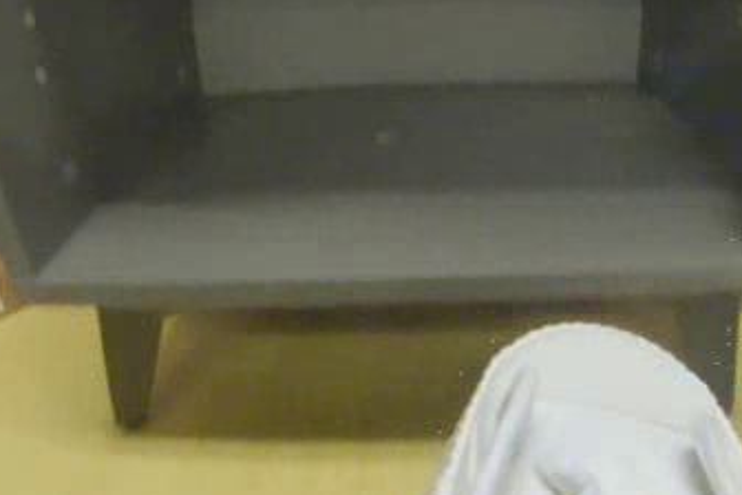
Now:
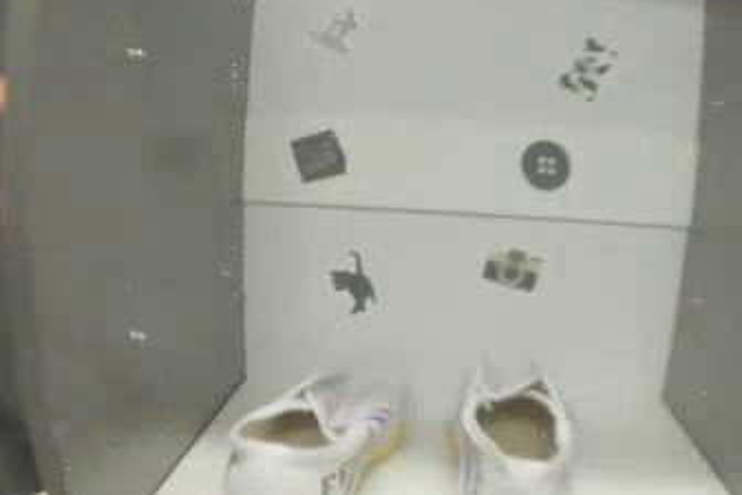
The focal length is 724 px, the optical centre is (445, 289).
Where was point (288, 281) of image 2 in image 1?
out of view
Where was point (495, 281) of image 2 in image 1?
out of view
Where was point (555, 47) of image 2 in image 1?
out of view
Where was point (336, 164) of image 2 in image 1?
out of view
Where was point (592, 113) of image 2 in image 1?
out of view
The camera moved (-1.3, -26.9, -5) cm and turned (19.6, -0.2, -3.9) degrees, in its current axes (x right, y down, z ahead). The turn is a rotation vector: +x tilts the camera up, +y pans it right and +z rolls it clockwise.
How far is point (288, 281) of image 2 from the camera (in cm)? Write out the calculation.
Match in image 1: out of view, so can't triangulate
Estimated depth ≈ 56.0 cm
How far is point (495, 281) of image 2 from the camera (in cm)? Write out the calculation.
Match in image 1: out of view, so can't triangulate
Estimated depth ≈ 56.2 cm
